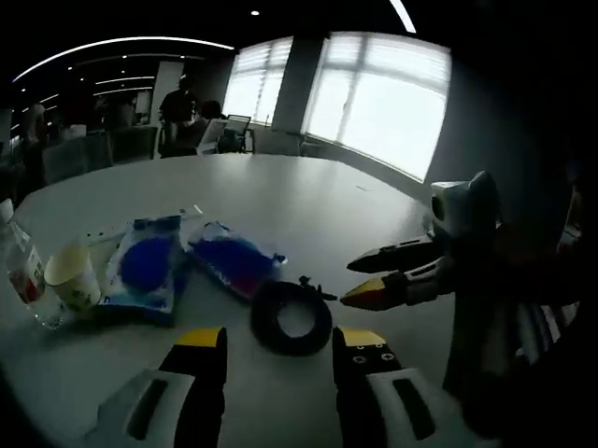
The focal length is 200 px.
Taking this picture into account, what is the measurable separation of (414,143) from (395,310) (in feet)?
6.29

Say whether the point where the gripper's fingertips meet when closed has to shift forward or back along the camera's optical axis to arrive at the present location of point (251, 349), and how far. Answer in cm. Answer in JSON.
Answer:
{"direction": "forward", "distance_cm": 7.0}

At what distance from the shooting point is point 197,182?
0.54 m

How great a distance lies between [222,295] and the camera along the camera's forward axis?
24.8 centimetres

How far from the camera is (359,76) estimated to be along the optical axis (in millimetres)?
1613

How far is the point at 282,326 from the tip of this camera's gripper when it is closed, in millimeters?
121

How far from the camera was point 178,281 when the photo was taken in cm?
24.6

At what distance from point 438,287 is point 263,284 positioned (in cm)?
21.9

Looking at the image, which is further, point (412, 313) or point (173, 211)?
point (173, 211)

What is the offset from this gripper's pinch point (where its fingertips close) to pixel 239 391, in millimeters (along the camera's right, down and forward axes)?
(-48, 107, 25)

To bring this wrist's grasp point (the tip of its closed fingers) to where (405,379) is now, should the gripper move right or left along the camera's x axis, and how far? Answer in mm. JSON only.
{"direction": "right", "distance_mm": 46}

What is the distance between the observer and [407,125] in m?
1.49

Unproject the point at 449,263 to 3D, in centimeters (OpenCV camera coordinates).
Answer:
(15.1, 2.6, 14.0)

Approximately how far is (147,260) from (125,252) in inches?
2.25

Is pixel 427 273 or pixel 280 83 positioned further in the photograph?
pixel 280 83

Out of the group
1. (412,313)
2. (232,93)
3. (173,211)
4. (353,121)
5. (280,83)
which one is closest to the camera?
(412,313)

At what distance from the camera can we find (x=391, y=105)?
1516 mm

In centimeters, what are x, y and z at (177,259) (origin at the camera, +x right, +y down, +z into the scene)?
(-17.7, 3.7, 27.4)

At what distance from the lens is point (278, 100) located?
2.49 metres

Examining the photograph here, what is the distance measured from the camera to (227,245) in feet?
0.93

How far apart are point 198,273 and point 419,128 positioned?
211.4 cm

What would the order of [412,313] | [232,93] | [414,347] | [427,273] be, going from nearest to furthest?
[427,273], [414,347], [412,313], [232,93]

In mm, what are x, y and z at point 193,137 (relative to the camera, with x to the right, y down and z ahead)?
(-1186, -1213, 2028)

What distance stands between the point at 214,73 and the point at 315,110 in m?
3.00

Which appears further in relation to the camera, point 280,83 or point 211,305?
point 280,83

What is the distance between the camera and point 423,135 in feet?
4.60

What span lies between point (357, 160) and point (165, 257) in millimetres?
2176
